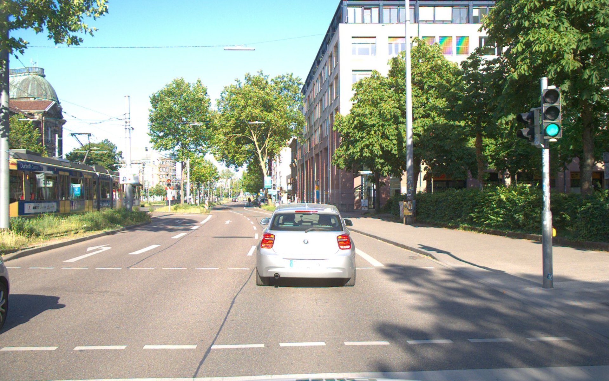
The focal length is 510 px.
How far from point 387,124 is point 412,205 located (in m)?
5.00

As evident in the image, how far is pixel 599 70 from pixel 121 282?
1290 centimetres

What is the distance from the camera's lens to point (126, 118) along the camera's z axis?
104 feet

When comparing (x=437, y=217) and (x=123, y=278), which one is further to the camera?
(x=437, y=217)

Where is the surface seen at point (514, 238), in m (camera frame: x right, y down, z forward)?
(7.01, 1.66, 17.50)

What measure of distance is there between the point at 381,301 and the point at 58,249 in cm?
1107

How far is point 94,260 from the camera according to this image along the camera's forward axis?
13.0 metres

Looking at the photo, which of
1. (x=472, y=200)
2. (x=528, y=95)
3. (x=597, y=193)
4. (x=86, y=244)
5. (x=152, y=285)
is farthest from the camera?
(x=472, y=200)

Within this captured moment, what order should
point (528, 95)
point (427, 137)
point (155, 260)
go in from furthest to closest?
point (427, 137), point (528, 95), point (155, 260)

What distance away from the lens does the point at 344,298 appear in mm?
8212

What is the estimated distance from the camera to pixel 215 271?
11225mm

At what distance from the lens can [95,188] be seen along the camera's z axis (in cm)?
3330

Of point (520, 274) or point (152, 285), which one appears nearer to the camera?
point (152, 285)

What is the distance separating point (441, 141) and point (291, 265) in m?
23.1

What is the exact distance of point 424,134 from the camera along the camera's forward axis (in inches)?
1171

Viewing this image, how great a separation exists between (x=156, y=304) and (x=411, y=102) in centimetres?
2445

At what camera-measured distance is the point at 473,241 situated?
16936 mm

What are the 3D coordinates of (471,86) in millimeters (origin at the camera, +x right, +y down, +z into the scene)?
(7729, -4608, 24473)

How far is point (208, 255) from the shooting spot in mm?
14488

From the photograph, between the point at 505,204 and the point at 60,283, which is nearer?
the point at 60,283

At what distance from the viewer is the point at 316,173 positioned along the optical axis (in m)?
74.6

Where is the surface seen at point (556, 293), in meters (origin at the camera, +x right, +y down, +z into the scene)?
(4.06, 1.67, 8.44)

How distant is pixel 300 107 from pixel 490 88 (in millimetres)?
60251
